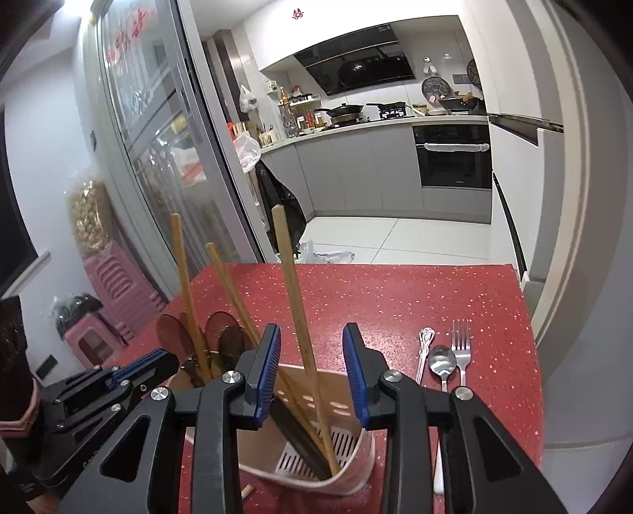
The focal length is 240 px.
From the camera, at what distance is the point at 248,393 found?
7.2 cm

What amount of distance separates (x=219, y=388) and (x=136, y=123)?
3.165 feet

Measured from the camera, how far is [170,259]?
1047 mm

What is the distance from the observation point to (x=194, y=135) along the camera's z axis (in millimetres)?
457

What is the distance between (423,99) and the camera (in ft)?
4.859

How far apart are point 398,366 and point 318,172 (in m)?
1.968

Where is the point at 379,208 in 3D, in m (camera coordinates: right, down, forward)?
(0.563, -0.499, 1.872)

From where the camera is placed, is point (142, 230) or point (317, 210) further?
point (317, 210)

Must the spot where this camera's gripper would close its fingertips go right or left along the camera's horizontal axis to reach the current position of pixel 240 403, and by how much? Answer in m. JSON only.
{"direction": "left", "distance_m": 0.024}

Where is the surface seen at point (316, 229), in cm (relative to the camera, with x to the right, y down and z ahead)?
(5.6, -35.6, 208.9)

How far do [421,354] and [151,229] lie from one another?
116.2 cm

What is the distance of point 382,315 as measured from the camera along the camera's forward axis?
0.345 metres

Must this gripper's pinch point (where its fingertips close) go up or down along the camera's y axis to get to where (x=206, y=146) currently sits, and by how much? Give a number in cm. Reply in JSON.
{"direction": "up", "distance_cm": 31.2}

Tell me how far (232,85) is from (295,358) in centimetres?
254.1

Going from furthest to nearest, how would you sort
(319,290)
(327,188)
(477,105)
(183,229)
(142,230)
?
(327,188) > (477,105) > (142,230) > (183,229) > (319,290)

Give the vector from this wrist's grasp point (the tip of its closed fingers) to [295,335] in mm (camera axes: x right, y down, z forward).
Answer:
(-23, 63, 232)

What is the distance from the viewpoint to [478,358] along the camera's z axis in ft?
0.754

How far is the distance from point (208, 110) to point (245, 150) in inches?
13.37

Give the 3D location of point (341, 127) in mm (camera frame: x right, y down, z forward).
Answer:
(239, -1084, 1619)

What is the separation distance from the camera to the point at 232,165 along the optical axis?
514 mm

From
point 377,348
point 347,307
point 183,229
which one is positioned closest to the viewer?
point 377,348

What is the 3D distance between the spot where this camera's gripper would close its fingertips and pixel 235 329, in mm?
60

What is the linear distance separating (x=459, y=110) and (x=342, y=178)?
1099 millimetres

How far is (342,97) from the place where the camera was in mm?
1829

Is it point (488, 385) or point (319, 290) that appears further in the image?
point (319, 290)

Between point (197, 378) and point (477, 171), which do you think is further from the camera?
point (477, 171)

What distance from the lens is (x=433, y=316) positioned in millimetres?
311
